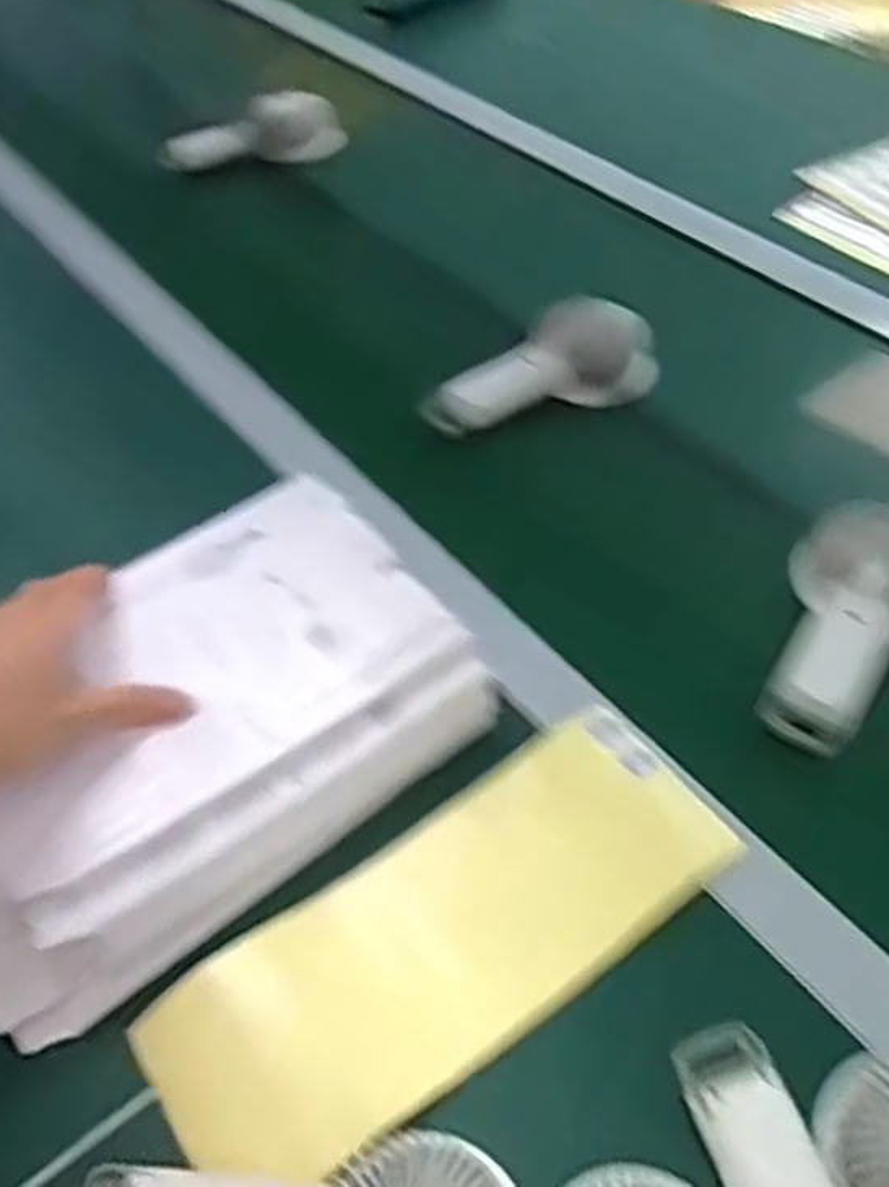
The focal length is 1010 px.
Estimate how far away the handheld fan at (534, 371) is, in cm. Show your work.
Edges: (418, 408), (658, 362)
Actual span ≈ 18.7 cm
Span in pixels = √((658 - 418)² + (408 - 362)²) = 244 px
Distance from the camera = focal length × actual span / span in pixels = 1010 × 18.7 / 244 = 77.4 cm
